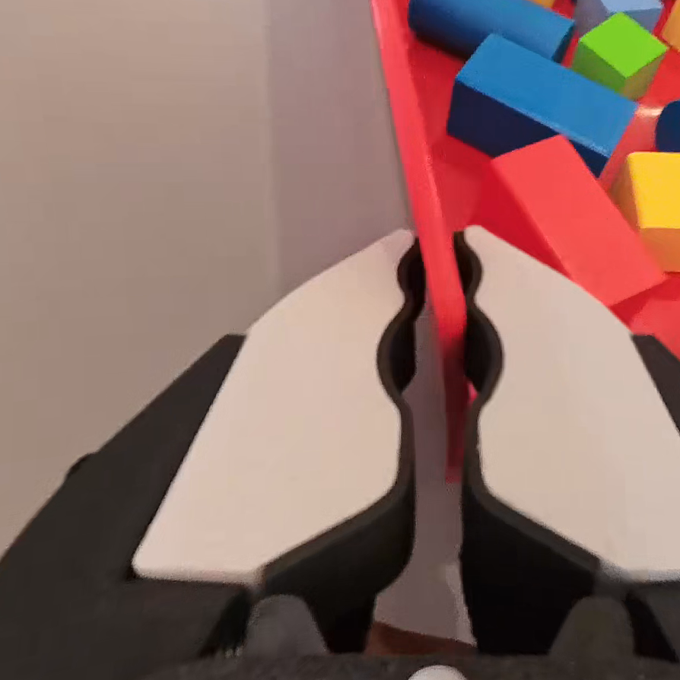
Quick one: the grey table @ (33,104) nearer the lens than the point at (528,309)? no
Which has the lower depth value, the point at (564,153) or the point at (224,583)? point at (224,583)
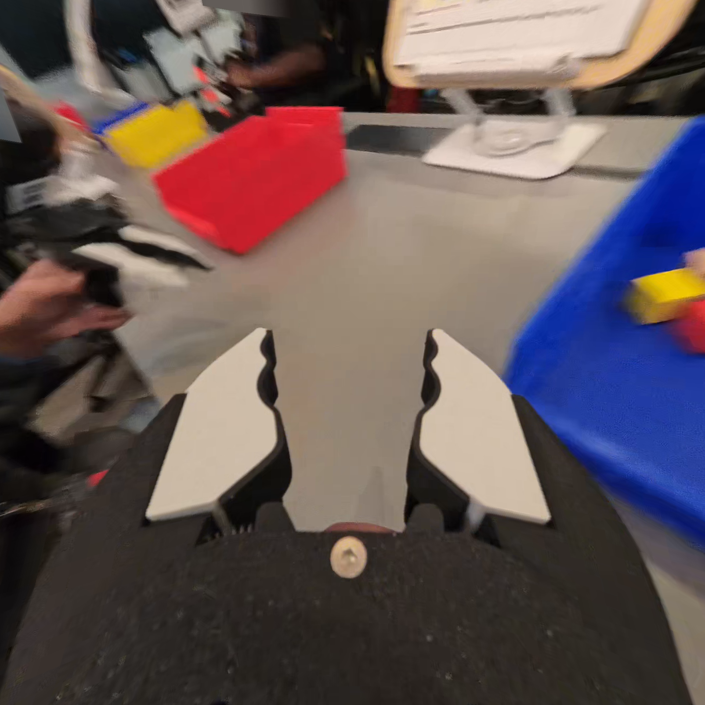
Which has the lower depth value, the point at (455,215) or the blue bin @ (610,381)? blue bin @ (610,381)
